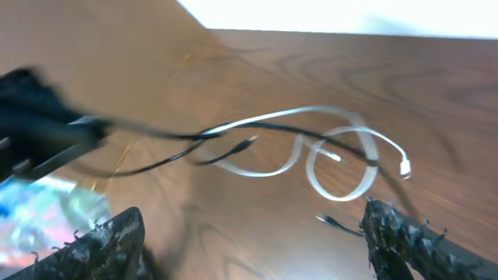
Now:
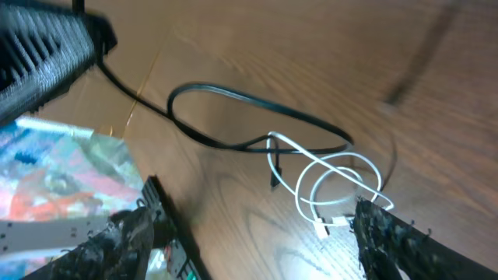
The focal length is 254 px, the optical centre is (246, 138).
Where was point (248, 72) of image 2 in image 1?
[231, 138]
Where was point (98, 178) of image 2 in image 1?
[70, 234]
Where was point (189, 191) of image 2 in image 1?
[170, 244]
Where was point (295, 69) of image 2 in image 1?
[269, 138]
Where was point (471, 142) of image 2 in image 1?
[393, 196]
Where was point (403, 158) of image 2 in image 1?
[350, 208]
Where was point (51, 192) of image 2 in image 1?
[16, 248]
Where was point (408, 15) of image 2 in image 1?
[348, 105]
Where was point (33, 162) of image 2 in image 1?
[6, 214]
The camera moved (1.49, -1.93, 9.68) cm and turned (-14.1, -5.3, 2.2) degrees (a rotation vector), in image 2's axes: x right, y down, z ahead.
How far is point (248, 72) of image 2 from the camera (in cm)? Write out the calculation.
Same point in image 1: (231, 138)
Lens distortion: small
Corrected for the turn = (231, 138) rotated by (14.1, 5.3, -2.2) degrees = (253, 74)
Parallax in x = 253 − 248 = 5 px, too small to triangulate
Depth by eye ≈ 55.8 cm
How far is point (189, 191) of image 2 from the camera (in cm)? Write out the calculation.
Same point in image 1: (170, 244)
Lens distortion: small
Corrected for the turn = (170, 244) rotated by (14.1, 5.3, -2.2) degrees = (202, 177)
Parallax in y = 177 − 191 = -14 px
Pixels from centre = 177 − 138 = 39 px
Depth = (focal length × move down − pixels from centre × move ahead) ÷ parallax = (254 × (-1.93) − 39 × 9.68) ÷ (-14) = (-490.22 − 377.52) ÷ (-14) = -867.74 ÷ (-14) = 62.0 cm
